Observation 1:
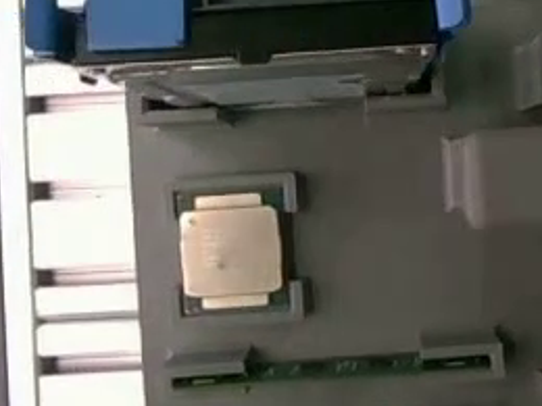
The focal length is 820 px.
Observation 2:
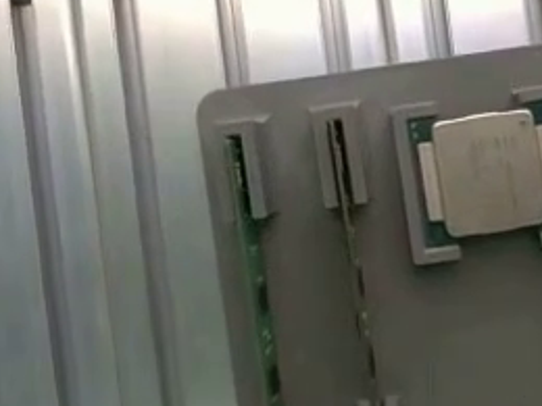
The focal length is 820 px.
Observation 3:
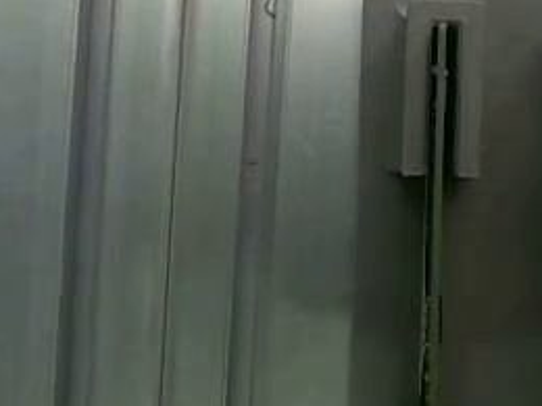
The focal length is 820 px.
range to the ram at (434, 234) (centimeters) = 16.9
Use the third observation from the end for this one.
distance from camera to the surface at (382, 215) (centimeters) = 36.8
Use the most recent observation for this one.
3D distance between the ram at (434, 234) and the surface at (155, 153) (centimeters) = 6.8
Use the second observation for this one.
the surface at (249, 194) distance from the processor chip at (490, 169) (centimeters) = 8.7
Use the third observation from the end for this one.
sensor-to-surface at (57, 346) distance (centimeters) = 39.7
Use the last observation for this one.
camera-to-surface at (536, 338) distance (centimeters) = 18.0
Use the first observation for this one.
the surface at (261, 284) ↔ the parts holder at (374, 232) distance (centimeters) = 5.5
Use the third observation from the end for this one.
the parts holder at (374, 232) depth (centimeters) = 36.9
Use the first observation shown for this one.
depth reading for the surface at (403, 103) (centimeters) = 32.8
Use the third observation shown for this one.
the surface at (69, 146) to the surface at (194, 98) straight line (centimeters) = 3.0
